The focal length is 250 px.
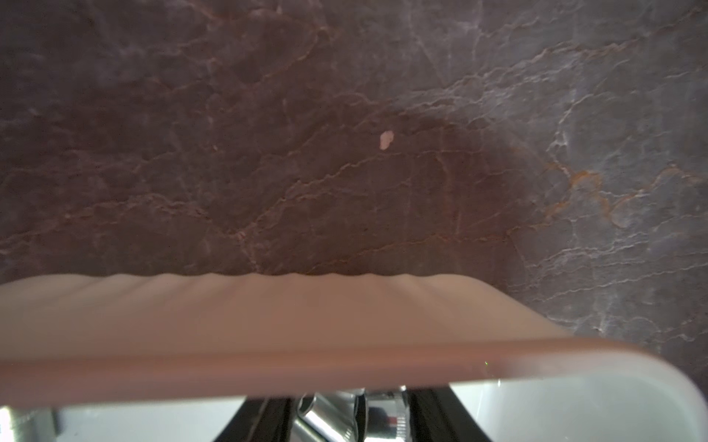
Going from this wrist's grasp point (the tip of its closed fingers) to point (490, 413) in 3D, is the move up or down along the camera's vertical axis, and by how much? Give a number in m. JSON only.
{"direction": "down", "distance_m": 0.047}

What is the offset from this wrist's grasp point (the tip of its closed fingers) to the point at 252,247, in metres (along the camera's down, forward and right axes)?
(-0.040, 0.008, -0.041)

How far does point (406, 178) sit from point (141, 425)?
155 mm

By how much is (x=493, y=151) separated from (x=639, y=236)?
95 mm

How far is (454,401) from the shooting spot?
0.067m

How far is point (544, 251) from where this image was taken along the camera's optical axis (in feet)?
0.399

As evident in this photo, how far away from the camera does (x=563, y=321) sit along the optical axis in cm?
13.2

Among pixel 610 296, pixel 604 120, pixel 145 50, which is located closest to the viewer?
pixel 145 50

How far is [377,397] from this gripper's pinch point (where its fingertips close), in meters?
0.027

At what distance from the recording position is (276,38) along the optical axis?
0.089 metres

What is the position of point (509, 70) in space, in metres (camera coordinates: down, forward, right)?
(-0.057, 0.102, 0.065)

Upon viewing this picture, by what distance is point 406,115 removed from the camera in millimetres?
100

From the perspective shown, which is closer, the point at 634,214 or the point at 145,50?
the point at 145,50

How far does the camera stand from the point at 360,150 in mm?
101

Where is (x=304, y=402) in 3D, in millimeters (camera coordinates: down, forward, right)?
(76, 110, -21)

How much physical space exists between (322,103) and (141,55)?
63 mm

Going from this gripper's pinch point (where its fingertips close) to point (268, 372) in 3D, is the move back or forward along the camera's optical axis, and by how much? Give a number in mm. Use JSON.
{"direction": "back", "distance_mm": 47}

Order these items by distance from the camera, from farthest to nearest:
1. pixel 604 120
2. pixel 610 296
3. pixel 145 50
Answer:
pixel 610 296, pixel 604 120, pixel 145 50

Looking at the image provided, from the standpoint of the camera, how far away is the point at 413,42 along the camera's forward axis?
95 mm

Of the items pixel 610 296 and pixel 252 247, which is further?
pixel 610 296

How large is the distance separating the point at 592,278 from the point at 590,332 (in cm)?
3.1

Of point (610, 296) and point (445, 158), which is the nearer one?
point (445, 158)

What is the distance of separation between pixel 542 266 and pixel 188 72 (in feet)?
0.564

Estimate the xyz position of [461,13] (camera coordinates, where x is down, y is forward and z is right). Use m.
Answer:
(-0.074, 0.095, 0.042)

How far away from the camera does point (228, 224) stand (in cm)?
10.0

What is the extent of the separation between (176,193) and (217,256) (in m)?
0.027

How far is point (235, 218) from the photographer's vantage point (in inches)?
3.94
